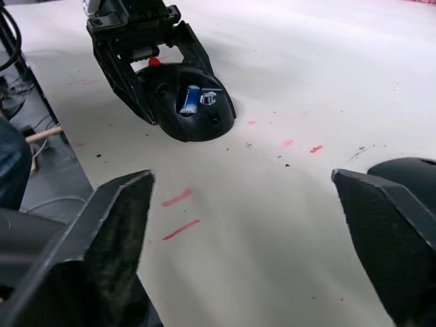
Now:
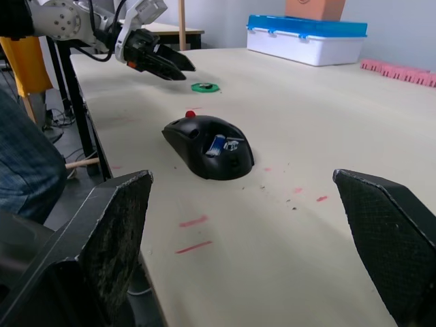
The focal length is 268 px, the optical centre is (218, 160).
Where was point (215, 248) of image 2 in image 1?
[205, 226]
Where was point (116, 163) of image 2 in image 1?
[79, 140]
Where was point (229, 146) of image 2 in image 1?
[206, 98]
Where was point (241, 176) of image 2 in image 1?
[223, 133]
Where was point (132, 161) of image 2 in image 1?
[96, 133]
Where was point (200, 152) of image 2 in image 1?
[174, 111]
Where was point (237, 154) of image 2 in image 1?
[216, 109]
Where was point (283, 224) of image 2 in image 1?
[277, 186]
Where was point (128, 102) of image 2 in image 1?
[81, 60]
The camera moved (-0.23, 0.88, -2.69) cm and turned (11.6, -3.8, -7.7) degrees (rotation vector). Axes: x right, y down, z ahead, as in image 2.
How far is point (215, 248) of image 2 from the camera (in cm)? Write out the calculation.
Match in image 1: (205, 226)
Lens distortion: small
Corrected for the turn = (205, 226) rotated by (-11.6, 3.8, 7.7) degrees = (209, 286)
Shift in y = 286 - 248 = 38 px
Pixels from centre = 286 - 160 = 126 px
Depth = (focal length × move down - pixels from centre × move ahead) / shift = (268 × 0.88 - 126 × (-2.69)) / 38 = (235.84 - (-338.94)) / 38 = 574.78 / 38 = 15.1 cm
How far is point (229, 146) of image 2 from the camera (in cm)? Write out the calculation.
Match in image 1: (206, 98)
Lens distortion: small
Corrected for the turn = (206, 98) rotated by (-11.6, 3.8, 7.7) degrees = (228, 153)
Shift in y = 153 - 146 = 7 px, too small to triangulate
Depth by eye ≈ 22.9 cm
